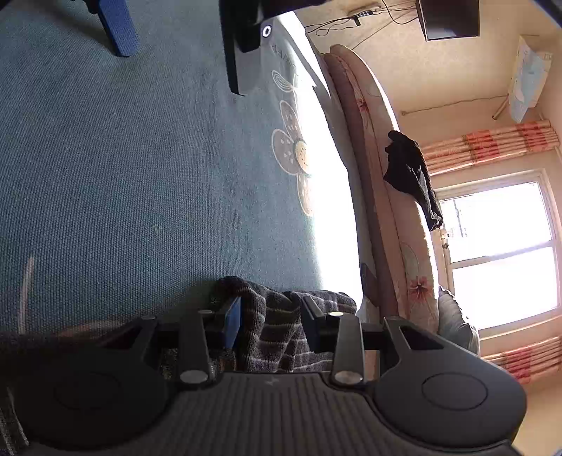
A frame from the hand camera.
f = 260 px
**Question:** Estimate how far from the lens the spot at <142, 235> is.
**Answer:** 5.2 in, roughly.

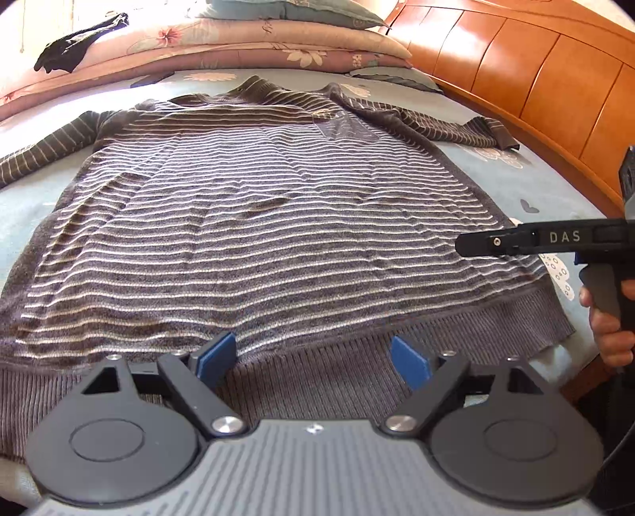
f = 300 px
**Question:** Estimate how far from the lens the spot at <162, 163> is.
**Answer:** 11.1 in, roughly.

